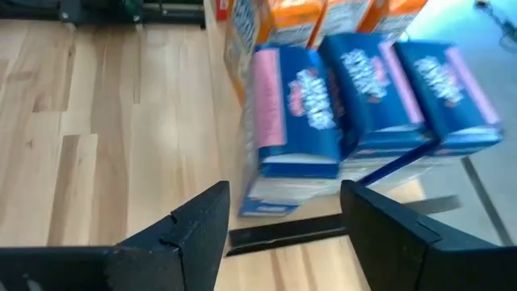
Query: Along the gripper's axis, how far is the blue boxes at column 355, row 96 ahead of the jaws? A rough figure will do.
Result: Roughly 4 centimetres
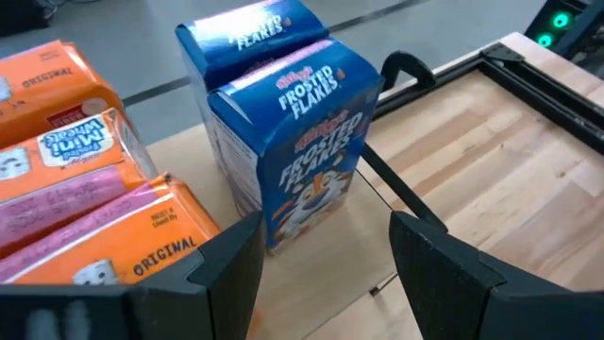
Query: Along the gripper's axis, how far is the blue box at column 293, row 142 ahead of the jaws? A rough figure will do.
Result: Roughly 3 centimetres
